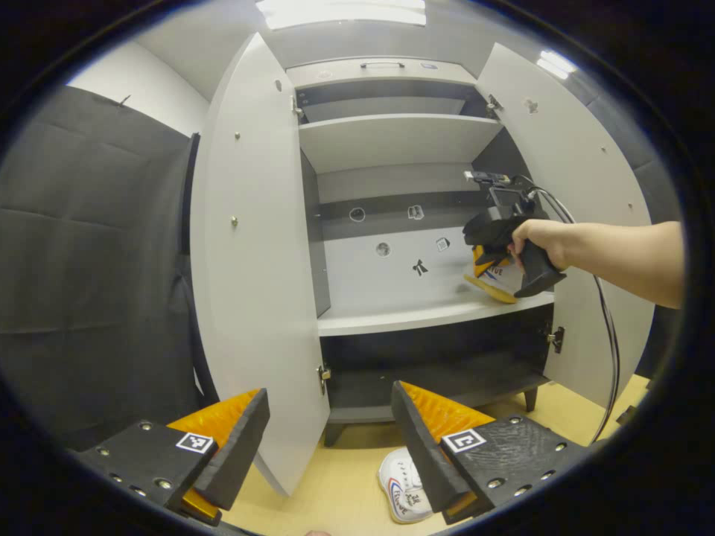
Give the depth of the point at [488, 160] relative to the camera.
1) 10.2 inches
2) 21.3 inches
2)

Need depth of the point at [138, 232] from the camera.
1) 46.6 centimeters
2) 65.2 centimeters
2)

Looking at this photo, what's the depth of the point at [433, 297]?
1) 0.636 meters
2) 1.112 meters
1)

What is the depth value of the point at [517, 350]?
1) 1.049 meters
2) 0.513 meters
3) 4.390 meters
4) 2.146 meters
2)

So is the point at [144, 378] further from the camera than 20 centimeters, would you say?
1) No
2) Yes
2)

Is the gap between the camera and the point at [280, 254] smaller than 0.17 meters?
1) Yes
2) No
2)

